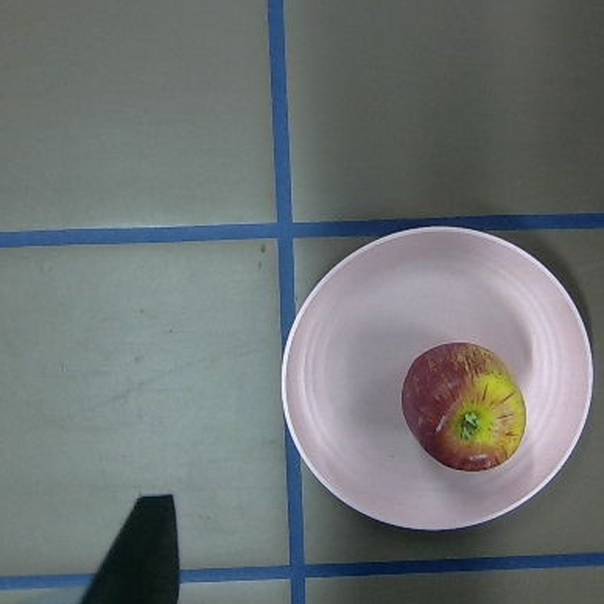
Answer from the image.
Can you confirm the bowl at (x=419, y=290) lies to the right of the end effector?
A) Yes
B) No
A) Yes
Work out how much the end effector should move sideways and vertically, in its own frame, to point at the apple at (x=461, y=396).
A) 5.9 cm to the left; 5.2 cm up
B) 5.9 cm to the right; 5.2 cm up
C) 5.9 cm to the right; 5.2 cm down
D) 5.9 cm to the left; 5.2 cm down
C) 5.9 cm to the right; 5.2 cm down
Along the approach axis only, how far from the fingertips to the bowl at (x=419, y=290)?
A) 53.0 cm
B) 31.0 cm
B) 31.0 cm
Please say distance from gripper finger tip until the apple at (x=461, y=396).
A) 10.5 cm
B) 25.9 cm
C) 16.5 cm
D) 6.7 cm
B) 25.9 cm
